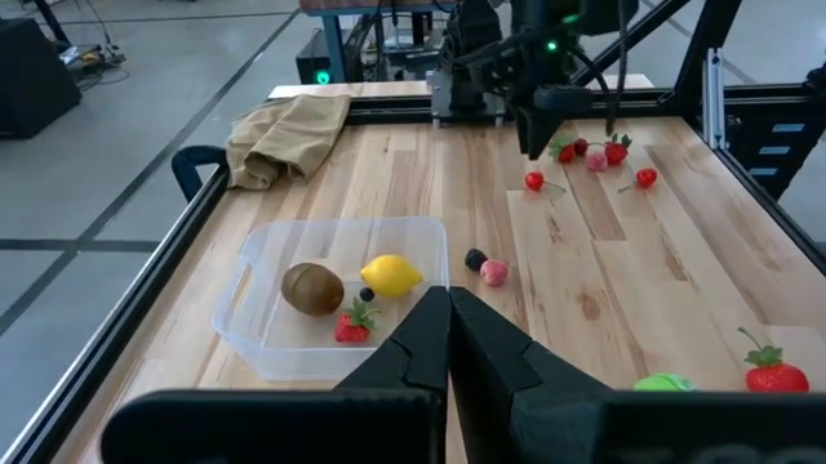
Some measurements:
[INFO] up-down alignment to the strawberry seen at (351, 326), tool frame (centimeters): 17.0 down
[INFO] the brown kiwi seen at (311, 286) forward separation from the fingertips along the approach axis (centimeters): 26.7
[INFO] fingertip-to-strawberry seen at (351, 326) lateral offset (centimeters): 7.5 left
[INFO] jaw tip to the yellow lemon seen at (390, 273) distance (centimeters): 31.7
[INFO] tool tip to the strawberry seen at (351, 326) along axis (centimeters): 26.1
[INFO] sideways alignment to the brown kiwi seen at (311, 286) (centimeters): 11.2 left
